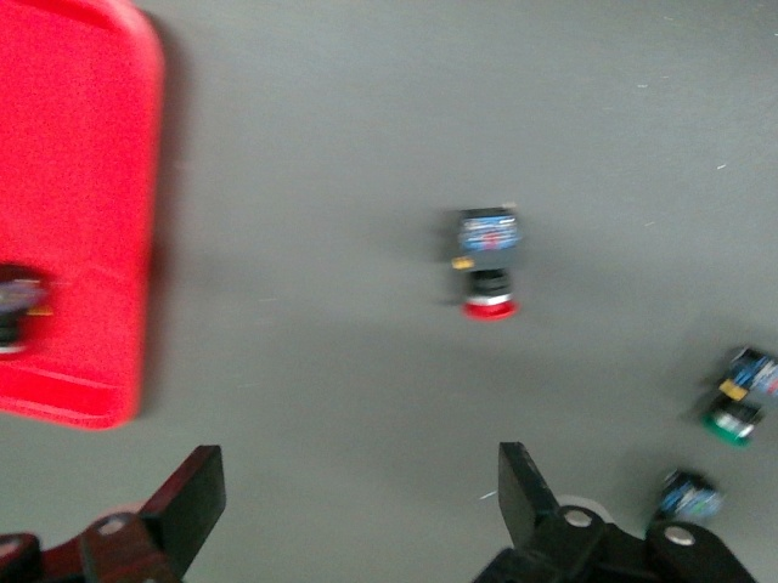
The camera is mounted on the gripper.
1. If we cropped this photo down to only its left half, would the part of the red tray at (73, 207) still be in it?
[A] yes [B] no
A
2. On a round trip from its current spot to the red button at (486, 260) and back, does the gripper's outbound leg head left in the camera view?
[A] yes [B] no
B
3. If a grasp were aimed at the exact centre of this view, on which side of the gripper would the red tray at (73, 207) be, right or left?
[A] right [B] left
B
